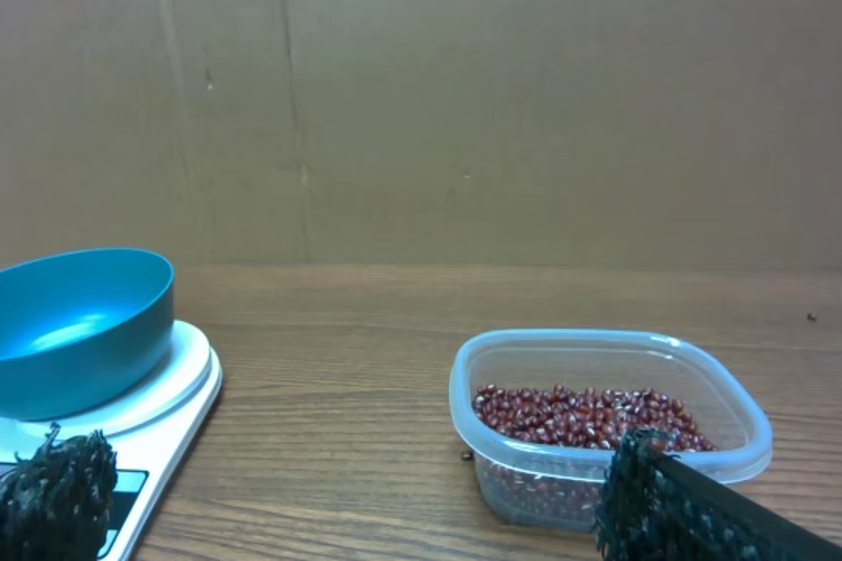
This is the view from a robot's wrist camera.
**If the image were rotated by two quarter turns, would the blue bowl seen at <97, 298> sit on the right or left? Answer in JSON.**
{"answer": "right"}

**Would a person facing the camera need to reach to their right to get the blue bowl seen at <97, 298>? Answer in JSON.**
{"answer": "yes"}

